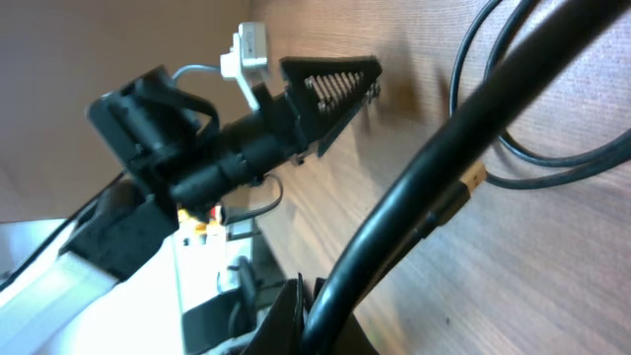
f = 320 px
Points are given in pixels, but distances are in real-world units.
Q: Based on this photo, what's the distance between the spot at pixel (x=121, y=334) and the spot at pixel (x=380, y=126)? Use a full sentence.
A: Measured in 3D, the distance from the spot at pixel (x=121, y=334) to the spot at pixel (x=380, y=126) is 301.3 cm.
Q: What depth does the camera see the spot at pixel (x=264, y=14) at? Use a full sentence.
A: Along the camera's viewing axis, the spot at pixel (x=264, y=14) is 64.2 cm out.
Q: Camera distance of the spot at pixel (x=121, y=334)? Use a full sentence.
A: The camera depth at the spot at pixel (x=121, y=334) is 252.7 cm.
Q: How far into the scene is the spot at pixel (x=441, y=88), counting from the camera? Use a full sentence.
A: The camera's distance to the spot at pixel (x=441, y=88) comes out to 25.8 cm.
